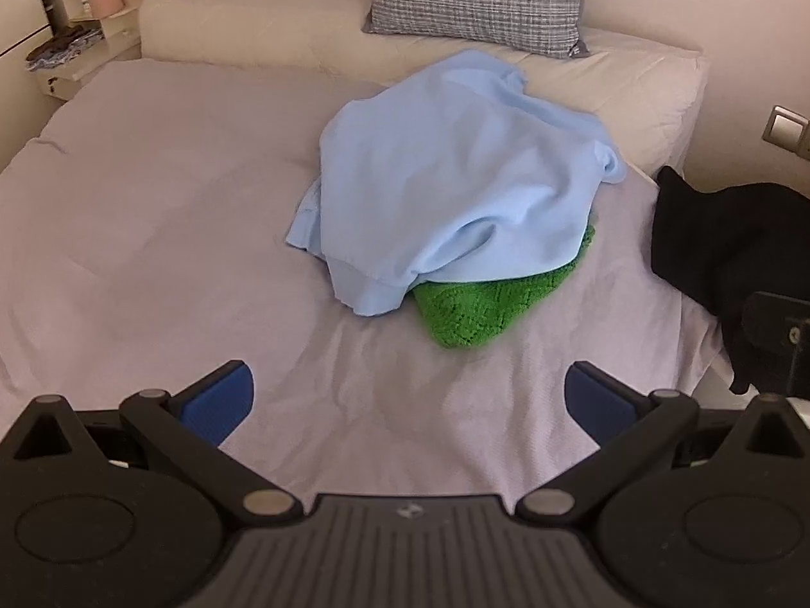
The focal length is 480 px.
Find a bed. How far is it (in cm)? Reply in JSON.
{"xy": [132, 223], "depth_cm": 70.9}
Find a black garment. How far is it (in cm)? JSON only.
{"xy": [749, 237], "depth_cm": 58.2}
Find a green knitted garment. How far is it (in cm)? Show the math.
Location: (478, 306)
Opposite edges: (424, 324), (577, 264)
Apparent span = sqrt((577 - 424)^2 + (324 - 264)^2) = 164 px
Physical span: about 19.6 cm
Distance from the camera = focal length * physical span / apparent span = 480 * 19.6 / 164 = 57.4 cm
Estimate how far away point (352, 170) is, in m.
0.708
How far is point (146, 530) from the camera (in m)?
0.050
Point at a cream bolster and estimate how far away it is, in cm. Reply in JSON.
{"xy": [267, 25], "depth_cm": 98.6}
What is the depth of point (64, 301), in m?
0.624
